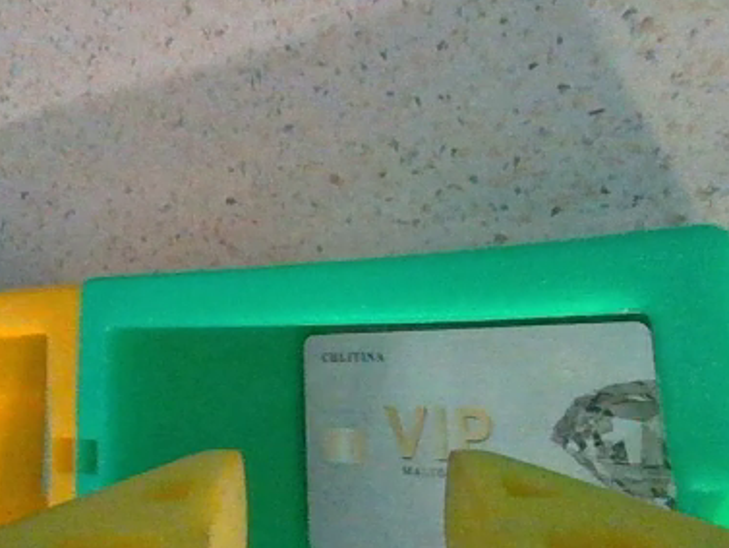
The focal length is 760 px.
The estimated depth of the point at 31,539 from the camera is 7 cm.
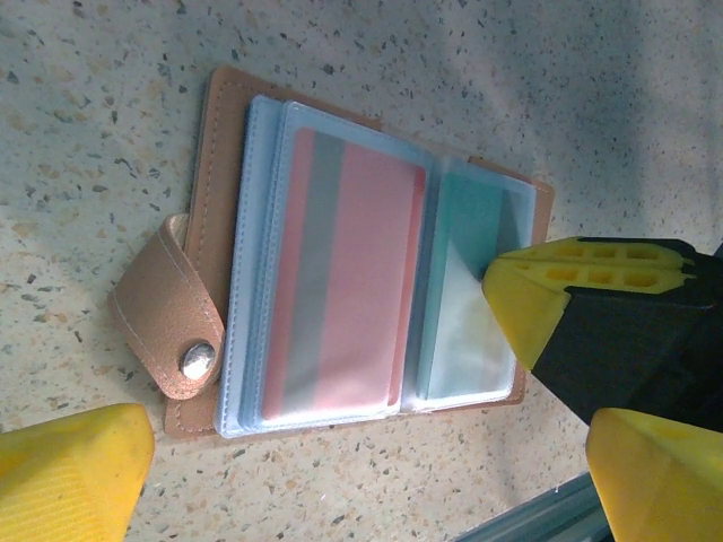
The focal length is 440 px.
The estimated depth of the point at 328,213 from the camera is 13 cm.
